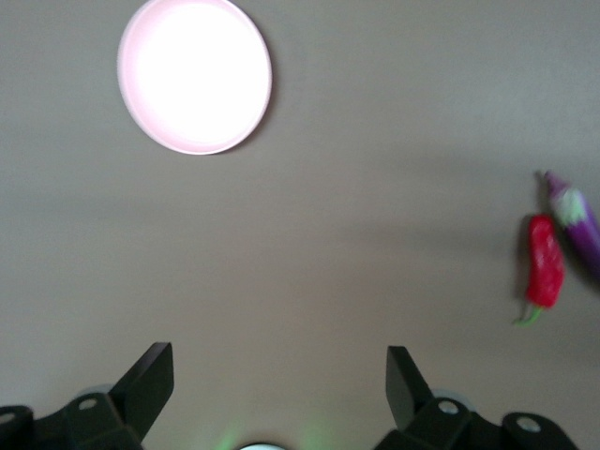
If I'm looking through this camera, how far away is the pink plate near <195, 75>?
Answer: 48 cm
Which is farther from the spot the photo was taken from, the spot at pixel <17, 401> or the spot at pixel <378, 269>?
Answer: the spot at pixel <17, 401>
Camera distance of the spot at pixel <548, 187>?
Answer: 50 cm
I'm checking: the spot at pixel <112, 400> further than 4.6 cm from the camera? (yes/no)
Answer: yes
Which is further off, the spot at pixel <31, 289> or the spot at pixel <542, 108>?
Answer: the spot at pixel <31, 289>
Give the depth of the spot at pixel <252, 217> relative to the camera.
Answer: 54 cm
